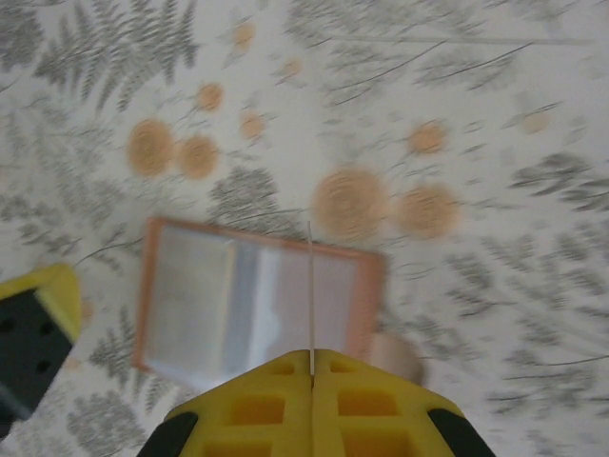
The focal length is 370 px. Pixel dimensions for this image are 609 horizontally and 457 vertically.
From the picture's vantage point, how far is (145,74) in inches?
10.18

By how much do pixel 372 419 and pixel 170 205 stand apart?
0.22 meters

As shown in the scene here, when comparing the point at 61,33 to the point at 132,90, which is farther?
the point at 61,33

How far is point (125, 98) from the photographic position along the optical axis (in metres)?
0.27

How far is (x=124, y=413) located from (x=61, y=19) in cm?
30.4

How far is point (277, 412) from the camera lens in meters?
0.07

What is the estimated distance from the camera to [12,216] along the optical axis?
306mm

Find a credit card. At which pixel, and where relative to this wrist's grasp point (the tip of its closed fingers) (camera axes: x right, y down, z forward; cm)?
(310, 286), offset (0.1, -0.2, 12.0)

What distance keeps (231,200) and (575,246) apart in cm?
18.4

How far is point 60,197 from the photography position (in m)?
0.29

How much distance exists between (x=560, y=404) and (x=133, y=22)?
1.135 feet

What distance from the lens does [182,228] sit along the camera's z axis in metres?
0.25

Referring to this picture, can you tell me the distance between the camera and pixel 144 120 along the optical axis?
25.8 cm

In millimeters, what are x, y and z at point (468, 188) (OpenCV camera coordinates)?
(81, -20, 186)

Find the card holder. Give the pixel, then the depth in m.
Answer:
(257, 300), 0.226 m

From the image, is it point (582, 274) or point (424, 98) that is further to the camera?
point (424, 98)

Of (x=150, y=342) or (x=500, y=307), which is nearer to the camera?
(x=500, y=307)

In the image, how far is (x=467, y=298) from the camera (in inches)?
7.29

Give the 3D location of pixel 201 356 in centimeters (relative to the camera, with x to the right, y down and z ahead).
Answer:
(-6.9, 8.3, 23.9)
